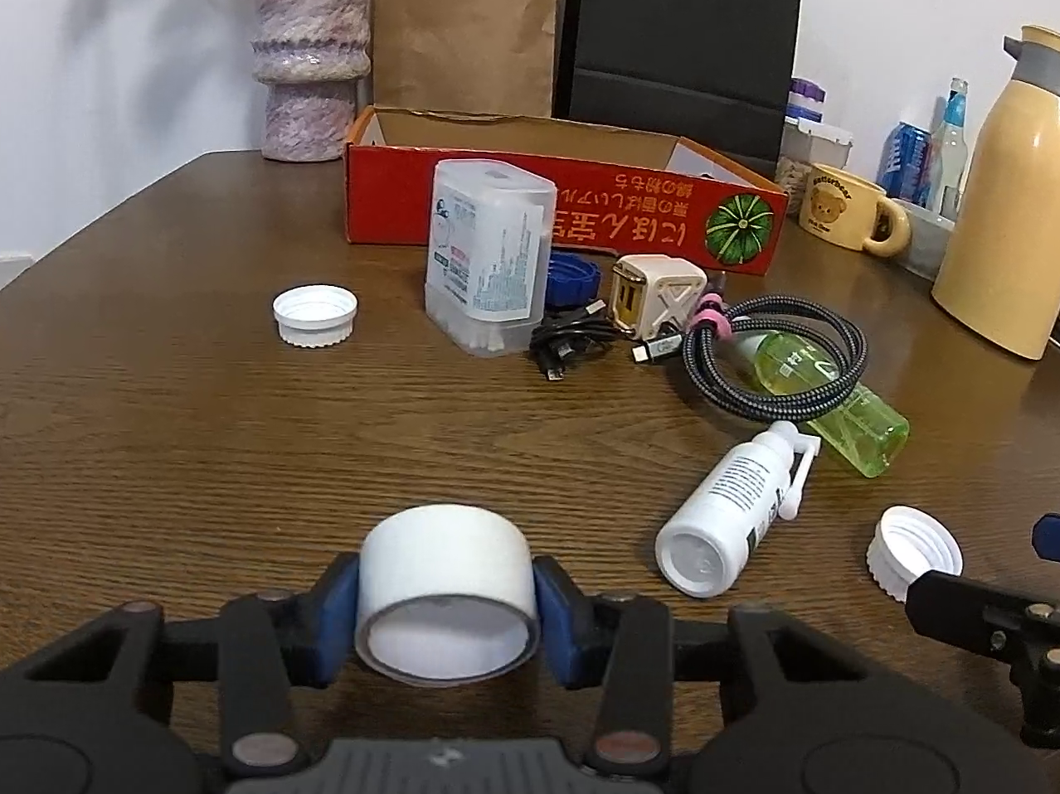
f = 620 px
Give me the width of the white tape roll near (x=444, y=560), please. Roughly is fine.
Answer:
4 cm
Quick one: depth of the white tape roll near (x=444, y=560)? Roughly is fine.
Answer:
13 cm
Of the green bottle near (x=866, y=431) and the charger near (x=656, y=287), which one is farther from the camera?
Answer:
The charger
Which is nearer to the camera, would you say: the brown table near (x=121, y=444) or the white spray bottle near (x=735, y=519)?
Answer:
The white spray bottle
